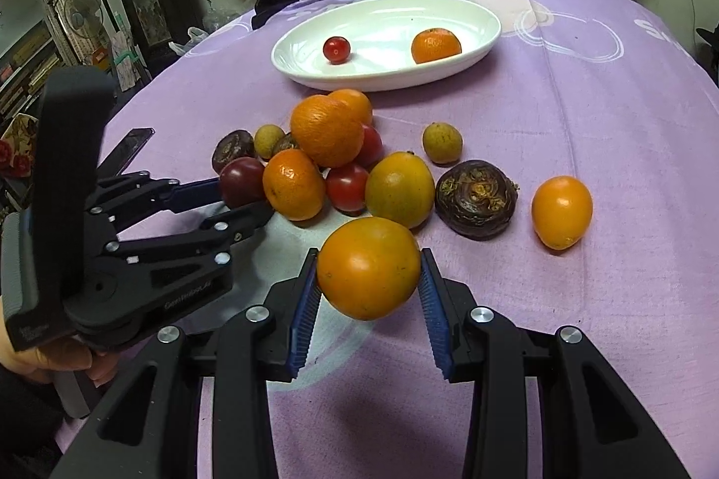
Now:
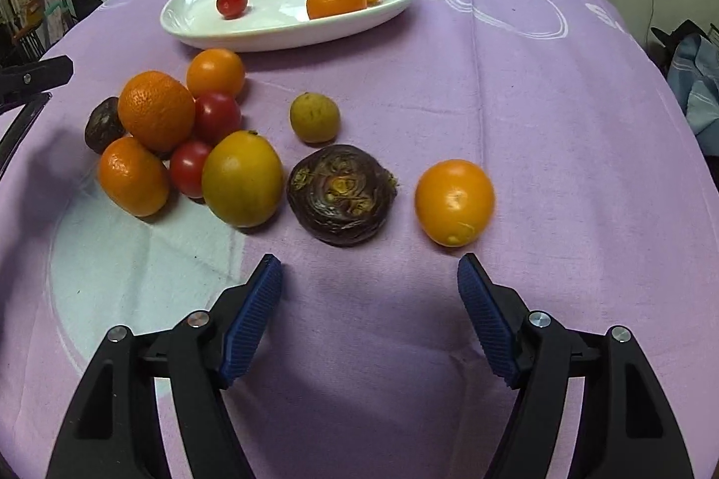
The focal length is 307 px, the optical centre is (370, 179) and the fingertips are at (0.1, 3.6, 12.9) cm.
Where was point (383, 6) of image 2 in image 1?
[476, 49]
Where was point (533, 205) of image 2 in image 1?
[616, 201]
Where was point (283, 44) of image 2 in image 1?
[396, 85]
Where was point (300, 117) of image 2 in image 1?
[434, 141]
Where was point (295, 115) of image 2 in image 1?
[429, 140]
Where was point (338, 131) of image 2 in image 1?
[461, 153]
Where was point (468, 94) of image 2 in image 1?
[554, 117]
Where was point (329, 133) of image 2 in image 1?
[456, 154]
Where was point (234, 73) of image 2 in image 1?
[365, 109]
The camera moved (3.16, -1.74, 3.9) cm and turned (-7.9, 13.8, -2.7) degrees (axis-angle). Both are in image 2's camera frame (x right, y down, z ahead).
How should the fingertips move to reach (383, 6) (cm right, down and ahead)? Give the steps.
Same point in image 1: (476, 49)
Lens distortion: too large to triangulate
Depth by eye ≈ 19.0 cm
Right of the camera ≈ 0.9 cm
Down from the camera ≈ -12.2 cm
From the fingertips = (right, down, depth) − fingertips = (0.9, -12.2, 19.0) − (0.1, 3.6, 12.9) = (0.8, -15.8, 6.1) cm
Would the fingertips close on that exact spot? no
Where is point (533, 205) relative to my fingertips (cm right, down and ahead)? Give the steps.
Same point in image 1: (616, 201)
Lens distortion: too large to triangulate
Depth by eye ≈ 14.5 cm
Right of the camera ≈ 8.6 cm
Down from the camera ≈ 1.3 cm
From the fingertips = (right, down, depth) − fingertips = (8.6, 1.3, 14.5) − (0.1, 3.6, 12.9) = (8.5, -2.3, 1.6) cm
Would the fingertips close on that exact spot? no
